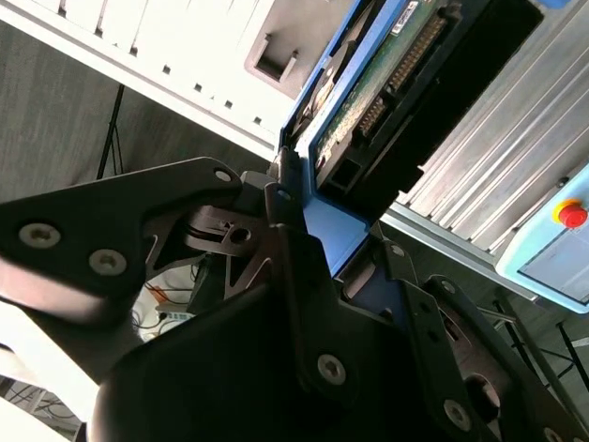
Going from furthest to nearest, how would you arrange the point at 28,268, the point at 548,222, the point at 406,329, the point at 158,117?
the point at 158,117 > the point at 548,222 > the point at 406,329 > the point at 28,268

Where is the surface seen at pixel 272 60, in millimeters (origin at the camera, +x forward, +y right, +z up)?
(410, -25, 178)

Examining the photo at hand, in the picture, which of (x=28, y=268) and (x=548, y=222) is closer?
(x=28, y=268)

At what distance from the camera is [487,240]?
549 mm

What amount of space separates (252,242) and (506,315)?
1.776 m

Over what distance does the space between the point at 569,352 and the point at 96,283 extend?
2.300m

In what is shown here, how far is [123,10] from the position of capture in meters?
0.391

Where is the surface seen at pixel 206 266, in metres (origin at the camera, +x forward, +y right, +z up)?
(1.242, -0.293, -0.150)

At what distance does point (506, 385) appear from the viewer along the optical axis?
0.312ft

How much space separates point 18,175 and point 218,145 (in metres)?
0.769

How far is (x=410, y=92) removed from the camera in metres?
0.107

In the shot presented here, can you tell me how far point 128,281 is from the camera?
2.68 inches

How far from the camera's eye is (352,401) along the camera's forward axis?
63 mm

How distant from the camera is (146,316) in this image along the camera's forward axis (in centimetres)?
156.4

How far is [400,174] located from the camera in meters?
0.120

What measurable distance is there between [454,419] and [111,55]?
1.564 ft

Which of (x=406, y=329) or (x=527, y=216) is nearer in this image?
(x=406, y=329)

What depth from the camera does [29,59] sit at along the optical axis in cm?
112.7

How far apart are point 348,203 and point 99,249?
0.265 feet

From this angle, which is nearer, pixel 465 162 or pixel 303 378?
pixel 303 378

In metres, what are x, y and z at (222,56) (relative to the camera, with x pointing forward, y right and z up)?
(0.416, -0.081, 0.186)

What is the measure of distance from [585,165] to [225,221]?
20.24 inches

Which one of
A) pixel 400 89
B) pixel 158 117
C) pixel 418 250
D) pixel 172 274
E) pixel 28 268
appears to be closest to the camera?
pixel 28 268
